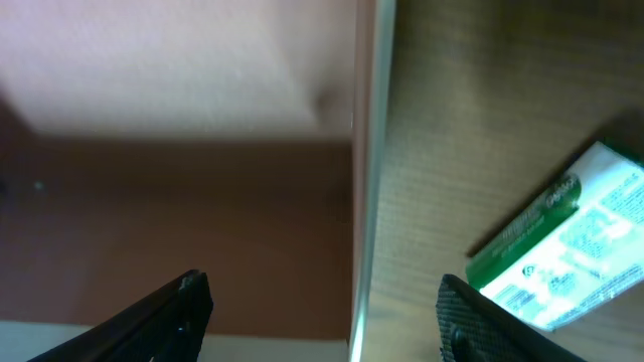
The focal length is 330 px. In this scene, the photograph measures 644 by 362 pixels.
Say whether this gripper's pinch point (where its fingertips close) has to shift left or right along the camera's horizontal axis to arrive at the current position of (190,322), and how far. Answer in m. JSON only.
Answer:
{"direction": "left", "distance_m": 0.033}

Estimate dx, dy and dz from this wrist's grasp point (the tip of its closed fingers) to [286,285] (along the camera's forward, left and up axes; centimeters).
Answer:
(5.6, 1.5, -1.4)

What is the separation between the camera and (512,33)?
122mm

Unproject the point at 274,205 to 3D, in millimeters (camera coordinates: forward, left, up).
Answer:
(170, 23, -14)

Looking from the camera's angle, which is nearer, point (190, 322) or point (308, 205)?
point (190, 322)

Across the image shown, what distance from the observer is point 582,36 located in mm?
121

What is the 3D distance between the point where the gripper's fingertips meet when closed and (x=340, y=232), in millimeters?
73

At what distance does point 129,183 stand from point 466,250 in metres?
0.183

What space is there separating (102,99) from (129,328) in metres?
0.125

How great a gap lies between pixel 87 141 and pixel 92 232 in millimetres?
49

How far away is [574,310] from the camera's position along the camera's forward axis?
156 mm

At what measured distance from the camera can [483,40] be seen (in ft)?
0.407

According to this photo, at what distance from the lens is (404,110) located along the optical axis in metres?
0.140

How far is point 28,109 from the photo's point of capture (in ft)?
0.500

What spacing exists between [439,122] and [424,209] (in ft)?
0.153

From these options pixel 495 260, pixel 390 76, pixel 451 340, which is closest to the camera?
pixel 451 340

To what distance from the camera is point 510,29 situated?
12.1 centimetres

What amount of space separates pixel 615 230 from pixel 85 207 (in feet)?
0.828

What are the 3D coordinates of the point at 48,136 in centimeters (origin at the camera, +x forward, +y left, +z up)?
(15.9, 13.3, 2.1)

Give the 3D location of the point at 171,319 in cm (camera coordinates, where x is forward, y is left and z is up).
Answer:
(7.4, 3.4, -3.2)

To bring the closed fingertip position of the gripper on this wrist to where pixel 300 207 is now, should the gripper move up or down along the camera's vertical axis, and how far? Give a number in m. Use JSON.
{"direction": "up", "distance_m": 0.020}

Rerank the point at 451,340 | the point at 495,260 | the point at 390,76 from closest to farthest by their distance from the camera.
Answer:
the point at 451,340
the point at 390,76
the point at 495,260

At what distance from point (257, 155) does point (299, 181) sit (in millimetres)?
24

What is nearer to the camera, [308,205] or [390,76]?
[390,76]

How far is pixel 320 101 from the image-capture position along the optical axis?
0.457ft

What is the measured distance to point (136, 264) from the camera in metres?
0.160
